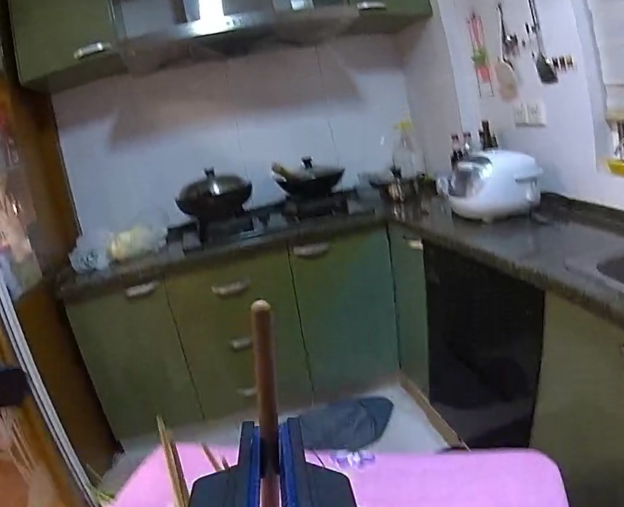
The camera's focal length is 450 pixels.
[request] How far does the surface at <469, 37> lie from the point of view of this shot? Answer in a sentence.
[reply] I'd estimate 1.74 m.
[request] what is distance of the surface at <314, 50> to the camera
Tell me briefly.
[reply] Depth: 2.10 m.
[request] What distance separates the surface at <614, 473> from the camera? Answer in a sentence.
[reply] The camera is 0.70 m from the surface at <614, 473>.
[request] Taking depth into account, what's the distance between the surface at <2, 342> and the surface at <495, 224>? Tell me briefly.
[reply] Around 1.51 m.
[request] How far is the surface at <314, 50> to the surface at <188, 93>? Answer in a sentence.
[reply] The distance is about 0.65 m.
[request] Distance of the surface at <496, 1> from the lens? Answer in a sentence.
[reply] That's 1.50 m.
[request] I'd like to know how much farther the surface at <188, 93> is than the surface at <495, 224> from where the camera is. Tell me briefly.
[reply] Something like 0.62 m.
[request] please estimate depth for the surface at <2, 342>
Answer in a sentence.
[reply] It's about 1.01 m away.
